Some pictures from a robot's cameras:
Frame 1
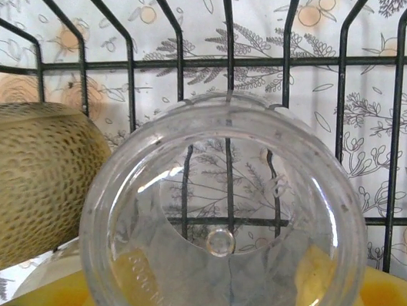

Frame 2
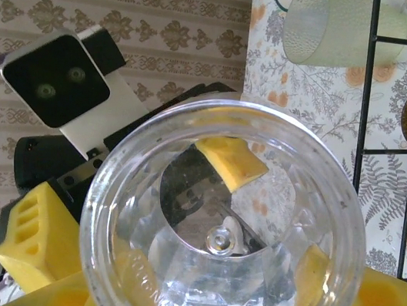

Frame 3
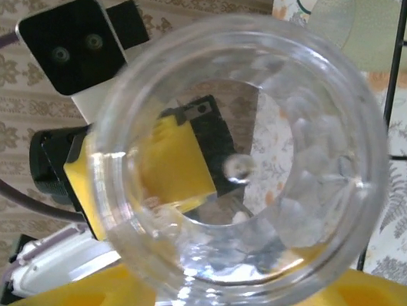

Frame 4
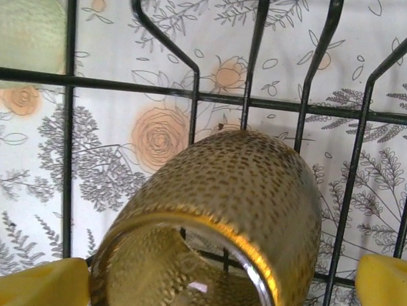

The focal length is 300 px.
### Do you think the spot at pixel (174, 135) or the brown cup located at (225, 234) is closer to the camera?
The brown cup located at (225, 234) is closest.

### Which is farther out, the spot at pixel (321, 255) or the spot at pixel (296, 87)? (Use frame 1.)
That would be the spot at pixel (296, 87).

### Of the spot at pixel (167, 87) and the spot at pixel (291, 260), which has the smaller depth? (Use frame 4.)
The spot at pixel (291, 260).

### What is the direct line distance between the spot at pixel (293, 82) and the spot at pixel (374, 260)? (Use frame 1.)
Around 11.1 cm.

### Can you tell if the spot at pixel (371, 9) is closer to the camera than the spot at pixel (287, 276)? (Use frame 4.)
No

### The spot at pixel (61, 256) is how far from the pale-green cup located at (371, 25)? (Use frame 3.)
It comes to 38.6 cm.

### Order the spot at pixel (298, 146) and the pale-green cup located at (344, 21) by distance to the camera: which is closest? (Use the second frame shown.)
It's the spot at pixel (298, 146).

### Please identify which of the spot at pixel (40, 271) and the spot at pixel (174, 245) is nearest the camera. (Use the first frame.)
It looks like the spot at pixel (174, 245) is nearer.

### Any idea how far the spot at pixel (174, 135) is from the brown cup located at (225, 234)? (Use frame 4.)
Just about 10.9 cm.

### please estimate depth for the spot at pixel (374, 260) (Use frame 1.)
Maybe 16.6 cm.

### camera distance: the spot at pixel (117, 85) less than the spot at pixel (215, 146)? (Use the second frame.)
No

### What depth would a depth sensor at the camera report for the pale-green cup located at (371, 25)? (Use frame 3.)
26.0 cm.

